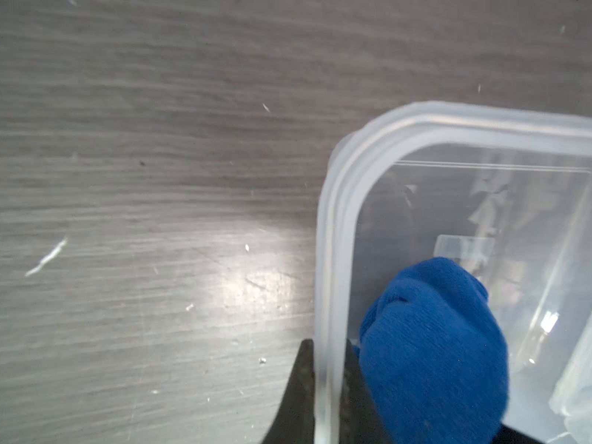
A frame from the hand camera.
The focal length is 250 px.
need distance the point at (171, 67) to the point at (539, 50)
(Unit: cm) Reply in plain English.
From the point at (171, 67) to the point at (539, 50) it is 17.0 centimetres.
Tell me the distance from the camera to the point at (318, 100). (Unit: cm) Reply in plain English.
From where the picture was taken, the point at (318, 100) is about 10.7 centimetres away.
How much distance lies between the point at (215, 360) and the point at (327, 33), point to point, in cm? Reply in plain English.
As the crow flies, the point at (215, 360) to the point at (327, 33) is 16.3 centimetres.
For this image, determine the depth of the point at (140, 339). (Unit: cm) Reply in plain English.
Along the camera's viewing axis, the point at (140, 339) is 13.7 centimetres out.
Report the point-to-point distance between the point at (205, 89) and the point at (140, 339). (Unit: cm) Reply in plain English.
The segment joining the point at (205, 89) and the point at (140, 339) has a length of 11.9 centimetres.
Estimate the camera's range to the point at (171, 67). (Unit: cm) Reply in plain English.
The range from the camera to the point at (171, 67) is 9.9 centimetres.
